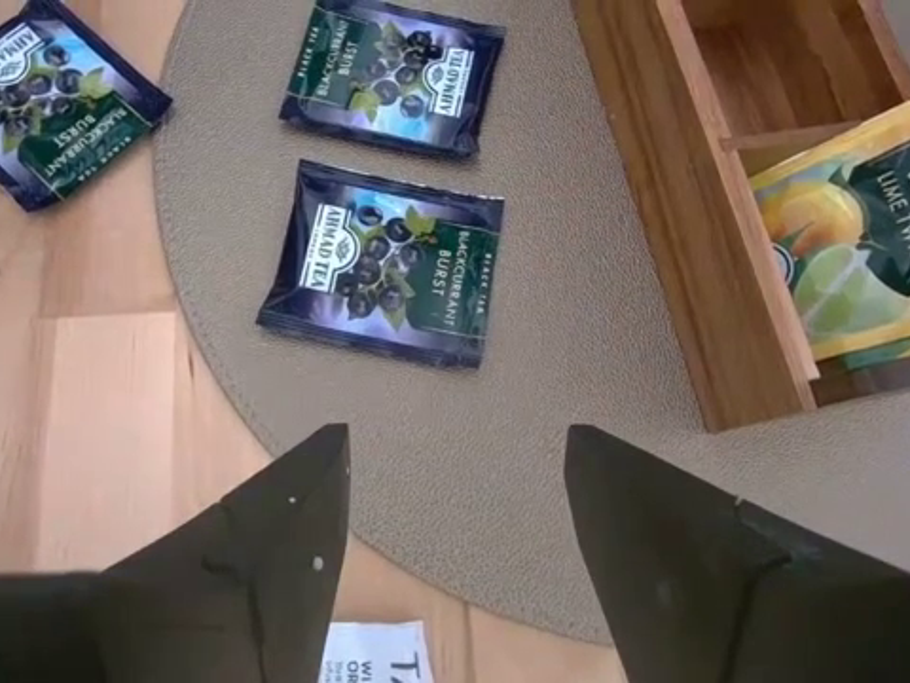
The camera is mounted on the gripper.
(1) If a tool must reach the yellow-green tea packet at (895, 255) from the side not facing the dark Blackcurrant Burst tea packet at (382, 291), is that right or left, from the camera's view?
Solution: Right.
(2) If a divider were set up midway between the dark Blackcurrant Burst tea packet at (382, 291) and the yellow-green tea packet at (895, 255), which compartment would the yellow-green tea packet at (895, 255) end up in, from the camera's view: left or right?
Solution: Right.
